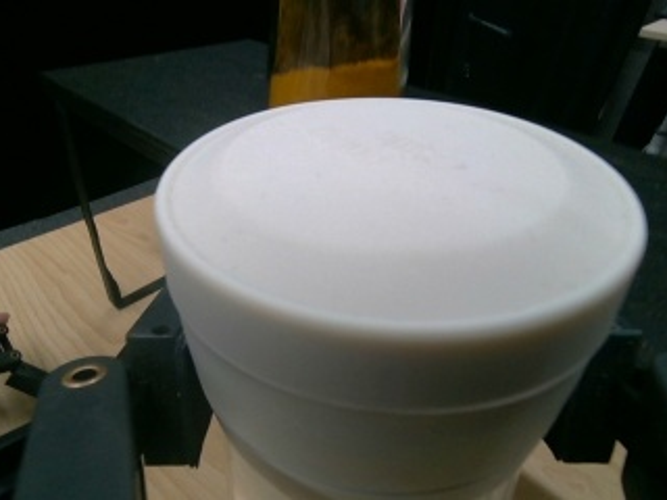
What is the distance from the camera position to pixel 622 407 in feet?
0.234

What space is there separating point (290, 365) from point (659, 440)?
0.052 meters

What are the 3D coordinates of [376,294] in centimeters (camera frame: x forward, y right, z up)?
(4.5, 0.4, -0.4)

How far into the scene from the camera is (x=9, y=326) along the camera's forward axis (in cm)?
36.9

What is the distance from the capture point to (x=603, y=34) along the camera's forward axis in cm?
174.6

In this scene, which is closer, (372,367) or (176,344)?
(372,367)

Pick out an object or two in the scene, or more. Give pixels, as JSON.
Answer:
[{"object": "white lid", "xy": [401, 259]}]

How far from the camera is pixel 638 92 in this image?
1.659 m

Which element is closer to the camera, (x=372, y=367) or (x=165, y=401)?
(x=372, y=367)

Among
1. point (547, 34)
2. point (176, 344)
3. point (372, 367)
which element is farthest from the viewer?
point (547, 34)

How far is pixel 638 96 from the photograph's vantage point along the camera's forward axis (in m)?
1.665

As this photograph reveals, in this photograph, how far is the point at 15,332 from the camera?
0.365 metres

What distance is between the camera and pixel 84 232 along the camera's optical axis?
480 millimetres

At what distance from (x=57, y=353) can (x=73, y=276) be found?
0.097 meters

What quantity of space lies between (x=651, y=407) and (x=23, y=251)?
527 millimetres

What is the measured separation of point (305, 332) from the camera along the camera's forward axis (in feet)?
0.142

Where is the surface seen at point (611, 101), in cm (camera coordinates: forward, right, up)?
(177.8, 107.1, 57.5)

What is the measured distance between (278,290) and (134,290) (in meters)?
0.416
